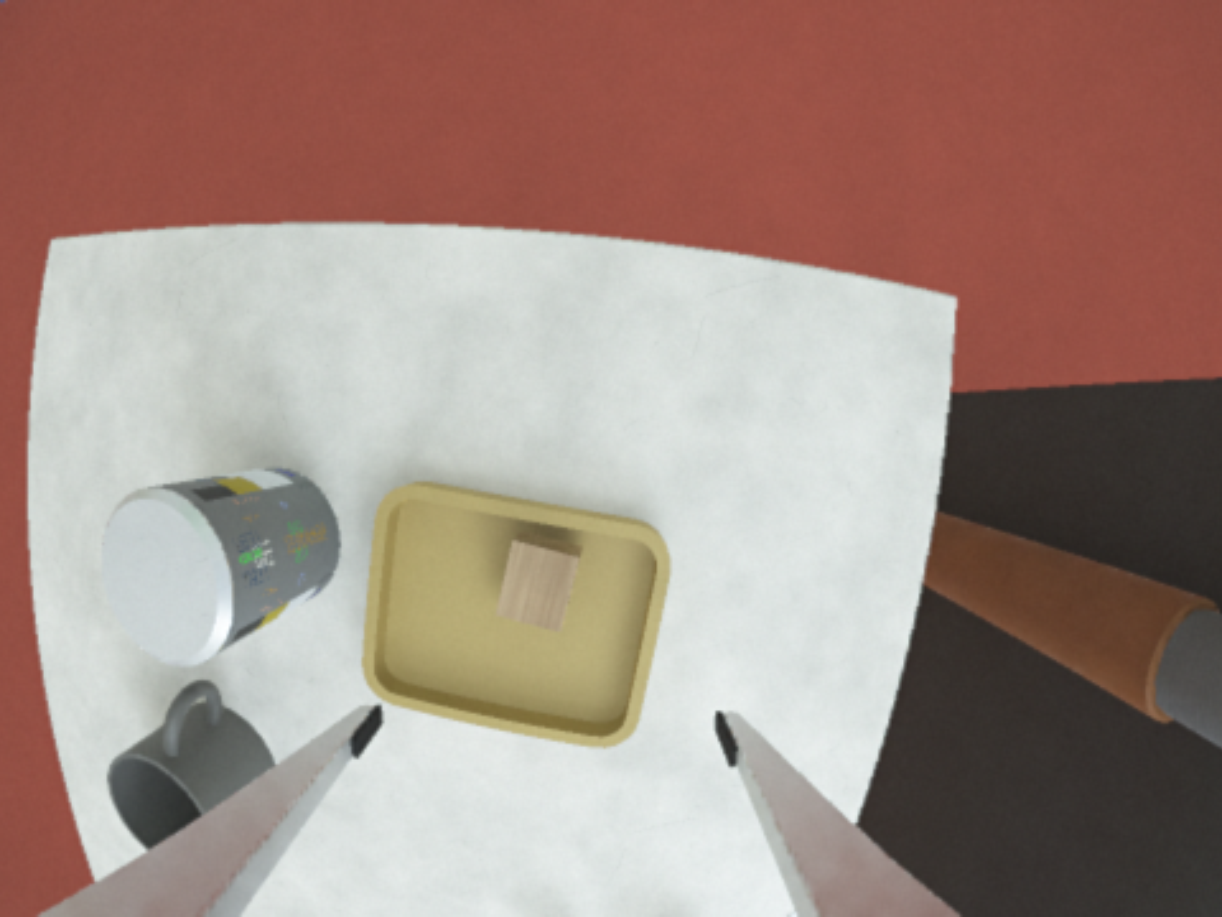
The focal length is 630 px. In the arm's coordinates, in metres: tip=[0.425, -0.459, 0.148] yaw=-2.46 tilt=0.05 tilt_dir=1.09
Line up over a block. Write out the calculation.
Block: at (538, 582)
Where the gripper would land: (588, 548)
Gap right in the picture ≈ -0.021 m
Gap up in the picture ≈ -0.010 m
Picture right, in the arm's axes = (cos(yaw), sin(yaw)) = (cos(-2.46), sin(-2.46)) = (-0.777, -0.630)
Picture up, in the arm's axes = (-sin(yaw), cos(yaw)) = (0.630, -0.777)
Move = gap right × picture right + gap up × picture up = -0.021 × (-0.777, -0.630) + (-0.010) × (0.630, -0.777) = (0.010, 0.021) m
New position = tip + move = (0.425, -0.459) + (0.010, 0.021) = (0.435, -0.438) m
Length of the move = √(0.010² + 0.021²) = 0.023 m
Lined up to begin with (within 0.02 m)? 0.023 ≥ 0.02, so no
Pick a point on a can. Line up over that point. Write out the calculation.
Can: at (217, 559)
Where the gripper would land: (588, 548)
Gap right in the picture ≈ -0.132 m
Gap up in the picture ≈ 0.014 m
Picture right, in the arm's axes = (cos(yaw), sin(yaw)) = (cos(-2.46), sin(-2.46)) = (-0.777, -0.630)
Picture up, in the arm's axes = (-sin(yaw), cos(yaw)) = (0.630, -0.777)
Move = gap right × picture right + gap up × picture up = -0.132 × (-0.777, -0.630) + 0.014 × (0.630, -0.777) = (0.111, 0.072) m
New position = tip + move = (0.425, -0.459) + (0.111, 0.072) = (0.536, -0.387) m
Length of the move = √(0.111² + 0.072²) = 0.132 m
Lined up to begin with (within 0.02 m)? 0.132 ≥ 0.02, so no
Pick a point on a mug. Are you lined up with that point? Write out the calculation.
Mug: at (197, 762)
Where the gripper would land: (588, 548)
Gap right in the picture ≈ -0.209 m
Gap up in the picture ≈ -0.116 m
Picture right, in the arm's axes = (cos(yaw), sin(yaw)) = (cos(-2.46), sin(-2.46)) = (-0.777, -0.630)
Picture up, in the arm's axes = (-sin(yaw), cos(yaw)) = (0.630, -0.777)
Move = gap right × picture right + gap up × picture up = -0.209 × (-0.777, -0.630) + (-0.116) × (0.630, -0.777) = (0.089, 0.222) m
New position = tip + move = (0.425, -0.459) + (0.089, 0.222) = (0.514, -0.237) m
Length of the move = √(0.089² + 0.222²) = 0.239 m
Lined up (within 0.02 m)? 0.239 ≥ 0.02, so no
